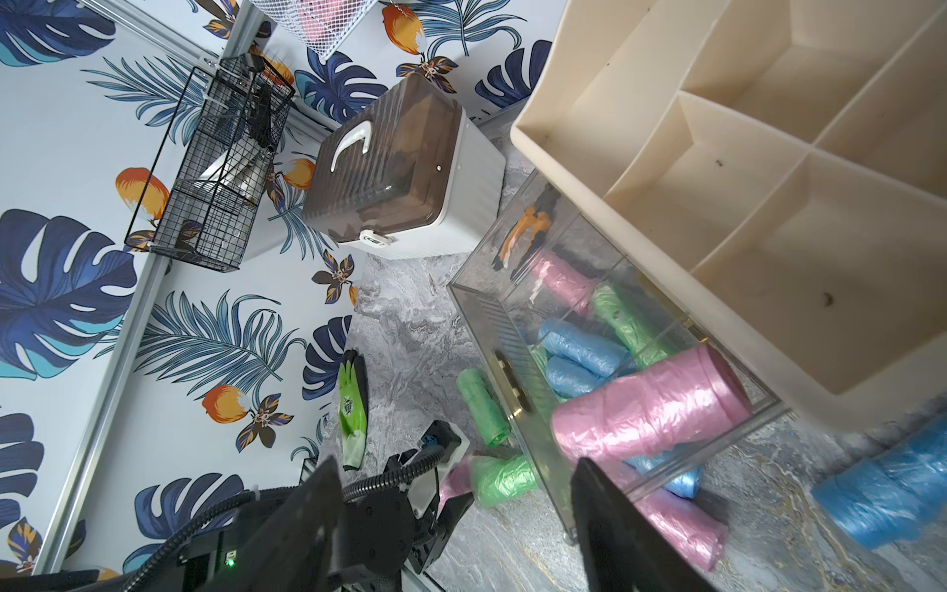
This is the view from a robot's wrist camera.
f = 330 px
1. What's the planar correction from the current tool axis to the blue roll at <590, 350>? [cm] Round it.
Right by 14 cm and down by 13 cm.
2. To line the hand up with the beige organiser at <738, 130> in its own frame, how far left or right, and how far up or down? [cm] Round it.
Right by 10 cm and up by 8 cm.
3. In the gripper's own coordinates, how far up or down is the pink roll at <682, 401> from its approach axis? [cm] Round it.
Down by 3 cm.
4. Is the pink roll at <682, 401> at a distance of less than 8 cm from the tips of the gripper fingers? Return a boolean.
False
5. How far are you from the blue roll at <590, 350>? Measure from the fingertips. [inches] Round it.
12 in.
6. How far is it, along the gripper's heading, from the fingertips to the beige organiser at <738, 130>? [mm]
76 mm.
